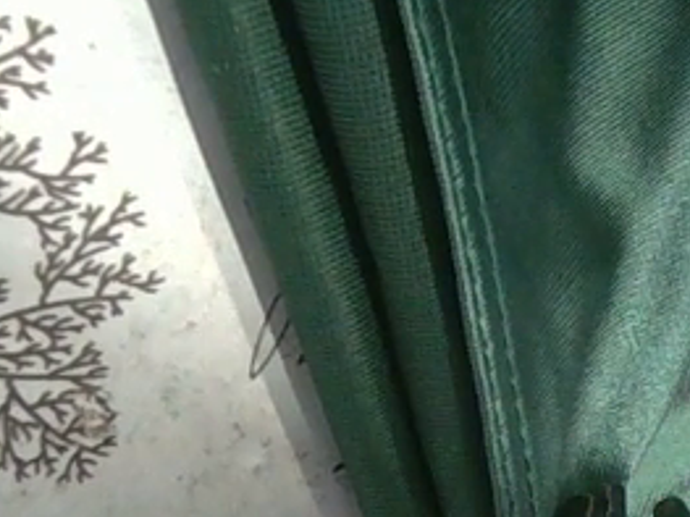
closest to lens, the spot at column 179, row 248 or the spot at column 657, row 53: The spot at column 179, row 248.
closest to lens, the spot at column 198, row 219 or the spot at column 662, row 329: The spot at column 198, row 219.
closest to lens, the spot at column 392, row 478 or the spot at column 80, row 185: The spot at column 80, row 185.
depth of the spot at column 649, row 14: 13.2 centimeters.
